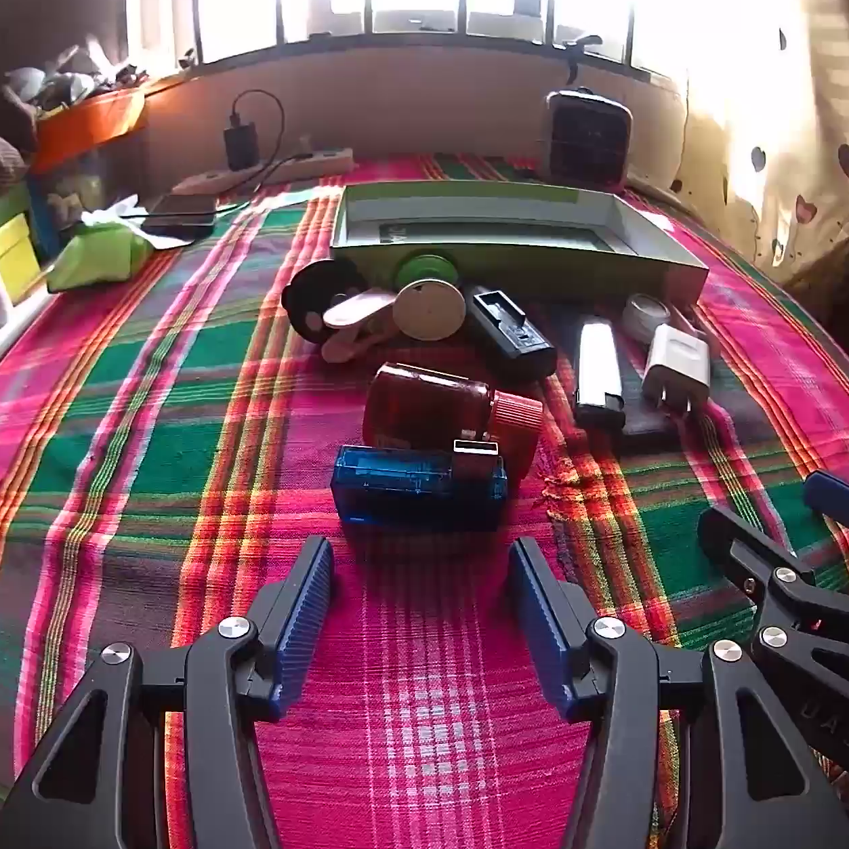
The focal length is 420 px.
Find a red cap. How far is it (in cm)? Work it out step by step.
Position in the image: (516, 417)
Edge pixels: (488, 431), (537, 442)
Apparent size = √((537 - 488)² + (442 - 431)²) = 50 px
True size ≈ 1.6 cm
Depth = focal length · true size / apparent size = 420 · 1.6 / 50 = 13.4 cm
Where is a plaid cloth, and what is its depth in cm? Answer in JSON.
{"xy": [136, 469], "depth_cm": 14.9}
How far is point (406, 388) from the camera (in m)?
0.134
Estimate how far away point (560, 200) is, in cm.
30.9
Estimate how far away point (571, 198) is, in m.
0.308
